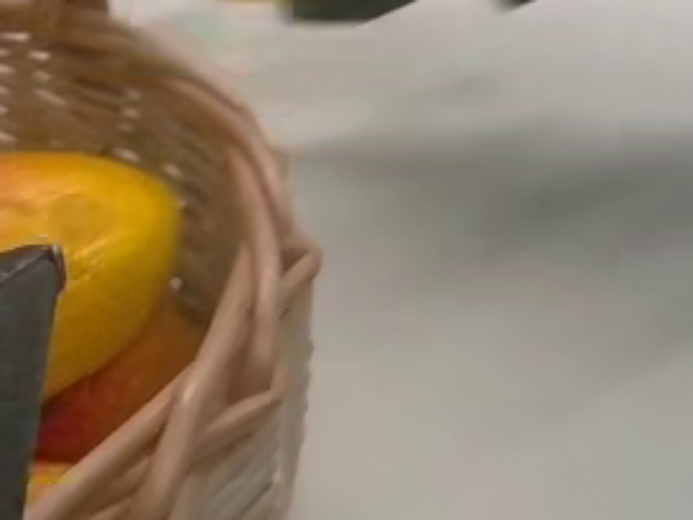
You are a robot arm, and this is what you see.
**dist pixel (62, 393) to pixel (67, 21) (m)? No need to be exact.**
0.09 metres

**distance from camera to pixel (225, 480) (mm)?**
144 millimetres

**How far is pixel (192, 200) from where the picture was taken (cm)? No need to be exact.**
23 centimetres

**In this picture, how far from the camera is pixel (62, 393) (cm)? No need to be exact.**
20 centimetres

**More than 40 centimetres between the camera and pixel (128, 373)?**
no

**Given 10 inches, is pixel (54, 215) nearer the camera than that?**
yes

